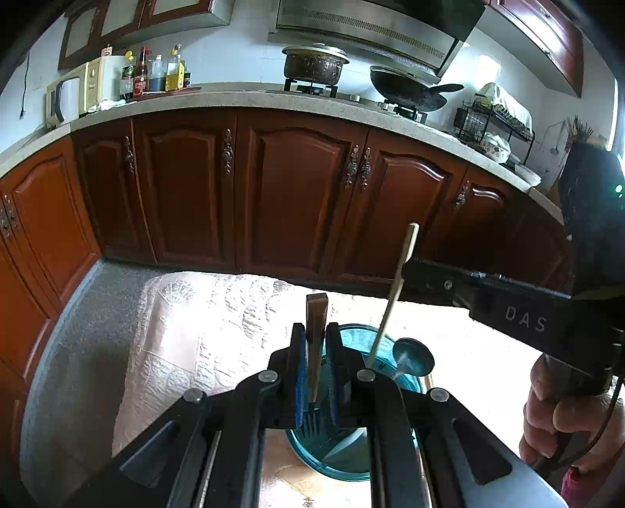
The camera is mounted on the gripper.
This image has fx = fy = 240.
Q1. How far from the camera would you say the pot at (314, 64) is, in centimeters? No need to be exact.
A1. Somewhere near 61 cm.

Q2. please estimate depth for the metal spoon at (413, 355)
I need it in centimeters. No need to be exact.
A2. Depth: 17 cm.

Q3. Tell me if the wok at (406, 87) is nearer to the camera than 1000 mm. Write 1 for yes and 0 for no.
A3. 1

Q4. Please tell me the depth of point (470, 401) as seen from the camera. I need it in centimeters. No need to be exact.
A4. It's about 28 cm away.

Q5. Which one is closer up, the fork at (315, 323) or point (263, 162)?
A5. The fork at (315, 323) is nearer the lens.

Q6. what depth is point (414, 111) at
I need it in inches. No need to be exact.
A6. Somewhere near 30 in.

